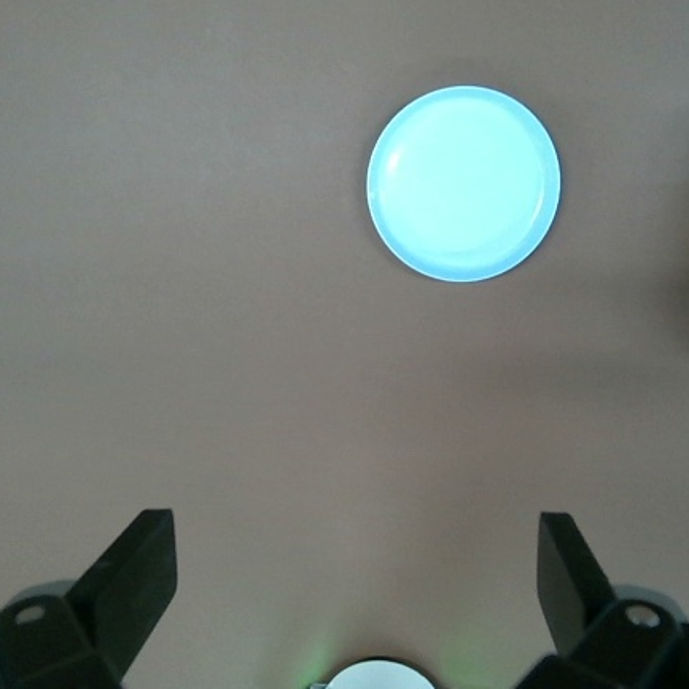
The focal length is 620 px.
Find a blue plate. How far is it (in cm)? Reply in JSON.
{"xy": [465, 163], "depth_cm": 60.2}
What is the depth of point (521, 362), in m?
0.643
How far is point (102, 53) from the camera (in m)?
0.610
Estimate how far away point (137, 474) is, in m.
0.696
